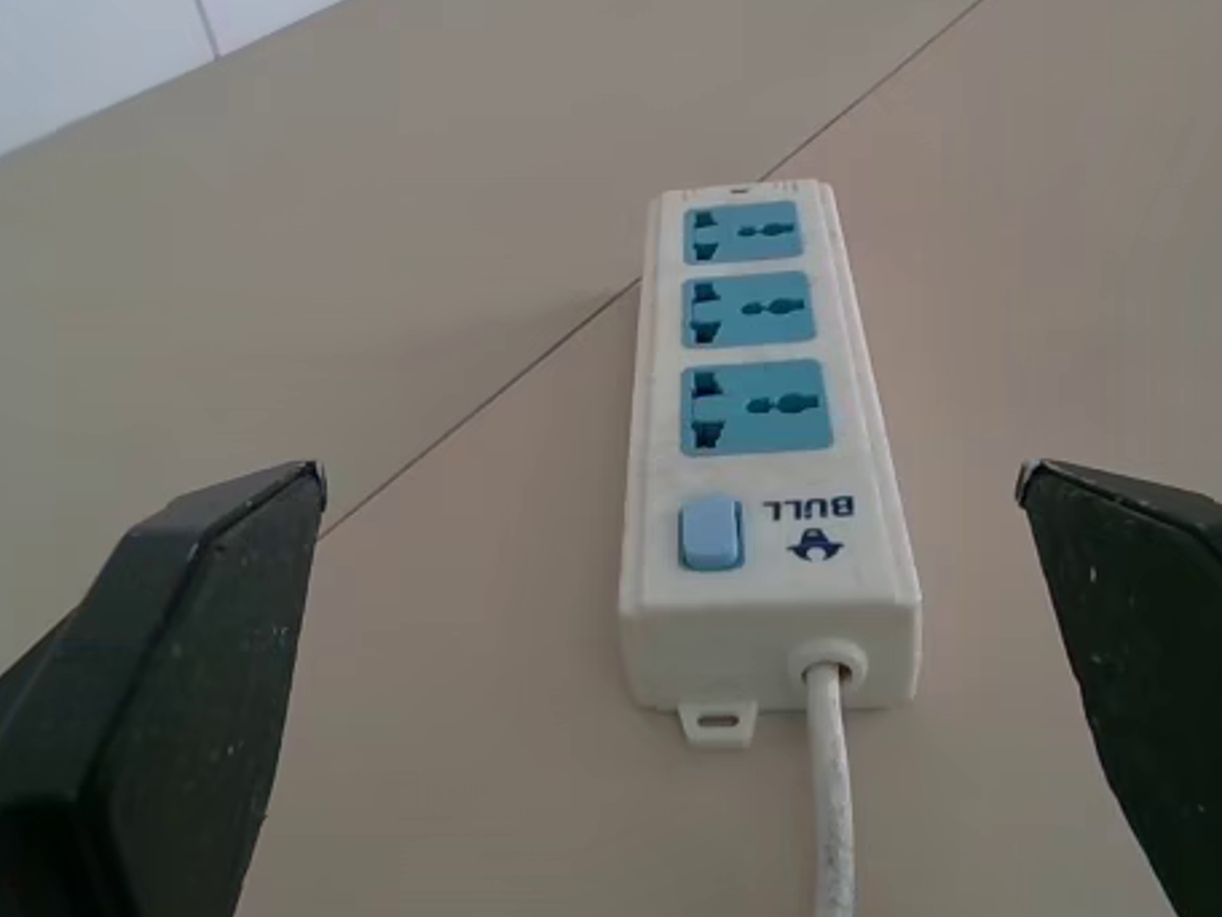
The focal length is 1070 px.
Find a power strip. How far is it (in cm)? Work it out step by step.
Pixel: (765, 435)
Endpoints: (632, 474), (888, 453)
Apparent span = √((888 − 632)² + (474 − 453)²) = 257 px
Real span ≈ 5.3 cm
Depth = focal length × real span ÷ apparent span = 1070 × 5.3 ÷ 257 = 22.1 cm
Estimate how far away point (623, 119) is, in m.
0.458
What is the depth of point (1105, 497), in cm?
8.6
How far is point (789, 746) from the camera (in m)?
0.211
